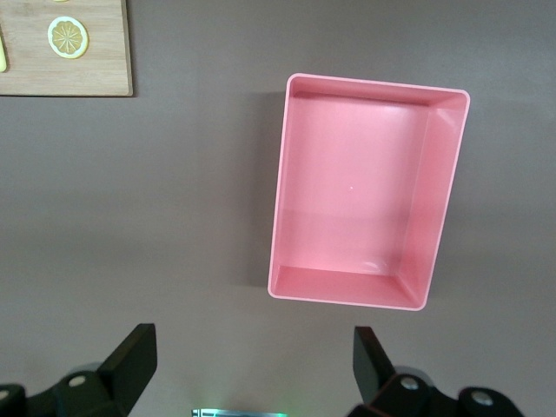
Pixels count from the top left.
What distance separates pixel x=112, y=67 from the camera? roughly 51.8 centimetres
Straight-line distance, pixel x=89, y=88 to pixel x=112, y=67? roughly 5.1 centimetres
I'd like to know the distance between pixel x=394, y=157 and pixel x=149, y=247. roughly 45.3 centimetres
What depth would a depth sensor at the camera report for pixel x=53, y=29? roughly 50.3 centimetres
